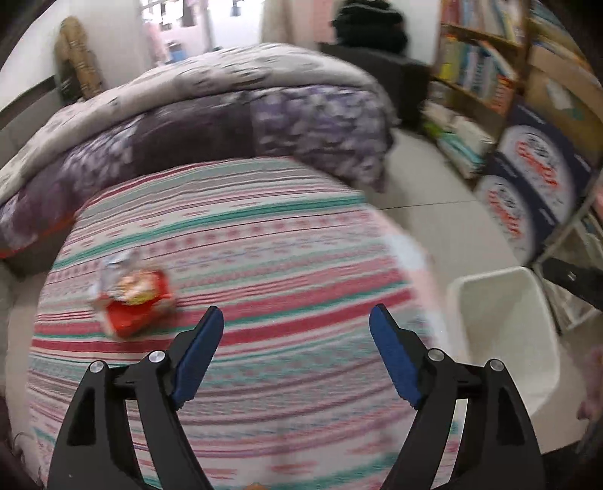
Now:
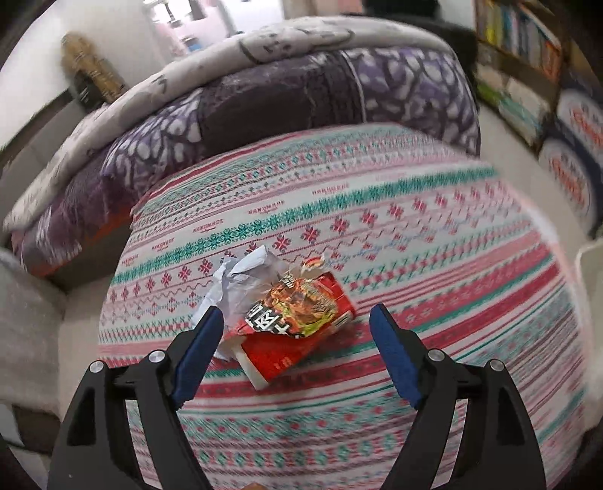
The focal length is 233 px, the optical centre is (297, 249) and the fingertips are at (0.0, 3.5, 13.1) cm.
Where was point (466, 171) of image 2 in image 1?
[328, 200]
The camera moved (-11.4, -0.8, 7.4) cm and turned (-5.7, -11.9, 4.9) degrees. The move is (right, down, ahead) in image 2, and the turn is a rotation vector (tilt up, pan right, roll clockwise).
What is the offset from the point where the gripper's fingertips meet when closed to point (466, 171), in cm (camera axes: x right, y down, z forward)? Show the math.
Same point in image 1: (328, 200)
Lens distortion: too large to triangulate
Depth by eye: about 21.8 cm
Right of the camera: about 20.9 cm
Down from the camera: about -9.6 cm
From the fingertips = (right, down, depth) - fingertips = (20.9, -9.6, 21.8) - (0.0, 3.5, 13.1) = (20.9, -13.1, 8.7) cm
Between the fingers? no
